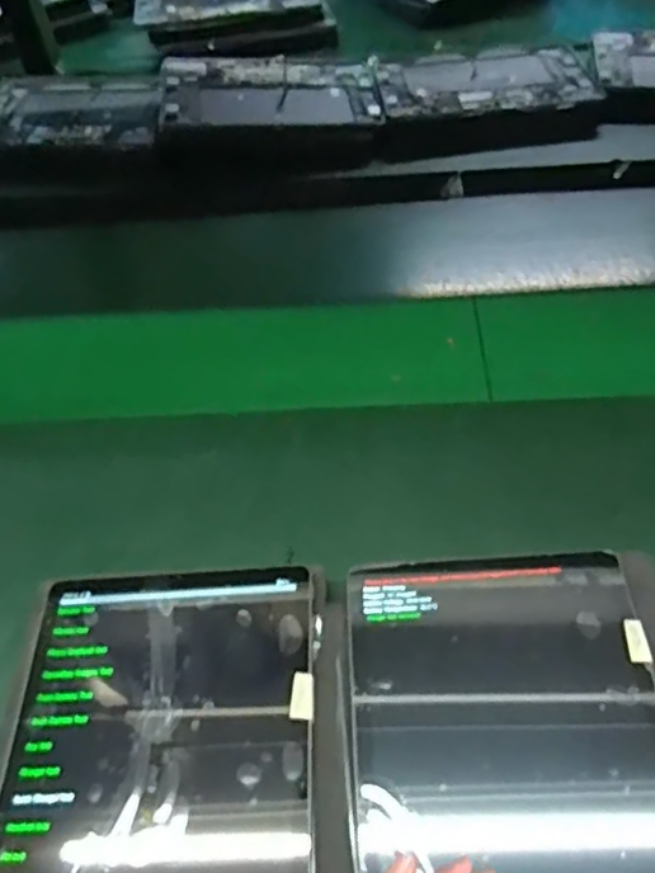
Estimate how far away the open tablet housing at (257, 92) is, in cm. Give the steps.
Endpoints: (166, 94), (375, 91)
Physical size ≈ 25.2 cm
Size in pixels = √((375 - 166)² + (94 - 91)²) = 209 px
Focal length ≈ 730 px
Distance = focal length · physical size / size in pixels = 730 · 25.2 / 209 = 88.0 cm
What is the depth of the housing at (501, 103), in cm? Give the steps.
Endpoints: (383, 111), (599, 87)
Physical size ≈ 26.6 cm
Size in pixels = √((599 - 383)² + (111 - 87)²) = 217 px
Distance = focal length · physical size / size in pixels = 730 · 26.6 / 217 = 89.5 cm
